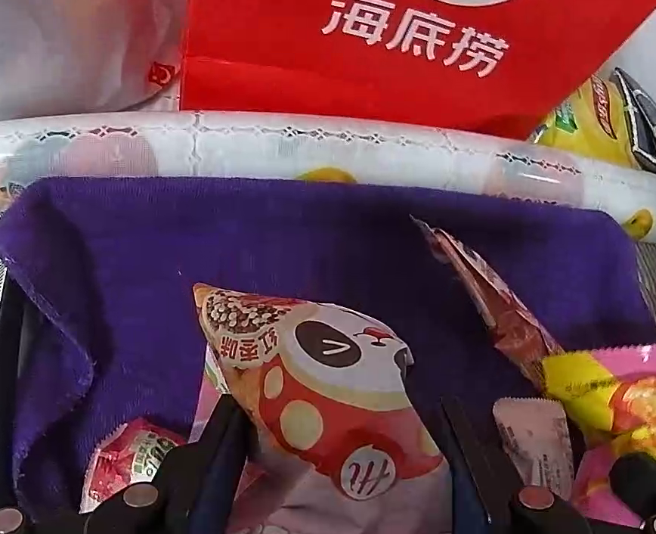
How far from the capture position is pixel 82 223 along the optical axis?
0.586 ft

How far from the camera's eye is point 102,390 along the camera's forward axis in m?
0.16

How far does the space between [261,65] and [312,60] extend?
0.03m

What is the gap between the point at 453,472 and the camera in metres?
0.09

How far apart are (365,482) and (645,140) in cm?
41.0

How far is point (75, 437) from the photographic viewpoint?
5.76 inches

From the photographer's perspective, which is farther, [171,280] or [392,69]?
[392,69]

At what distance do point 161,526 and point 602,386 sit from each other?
0.506 ft

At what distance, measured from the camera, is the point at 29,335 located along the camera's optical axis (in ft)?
0.48

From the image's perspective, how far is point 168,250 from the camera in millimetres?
198

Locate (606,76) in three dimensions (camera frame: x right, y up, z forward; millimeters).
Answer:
(264, 187, 361)

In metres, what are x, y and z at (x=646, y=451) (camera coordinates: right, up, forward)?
(0.107, -0.061, 0.121)

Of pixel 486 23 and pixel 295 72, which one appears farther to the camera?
pixel 295 72

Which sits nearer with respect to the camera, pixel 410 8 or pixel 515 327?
pixel 410 8

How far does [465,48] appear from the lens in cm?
21.5

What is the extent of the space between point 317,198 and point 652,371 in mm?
160

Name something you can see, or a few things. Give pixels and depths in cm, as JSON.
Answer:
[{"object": "slim red packet", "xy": [490, 296], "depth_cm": 21.2}, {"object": "purple cloth", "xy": [179, 259], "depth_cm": 20.0}]

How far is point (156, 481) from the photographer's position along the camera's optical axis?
7.9 centimetres
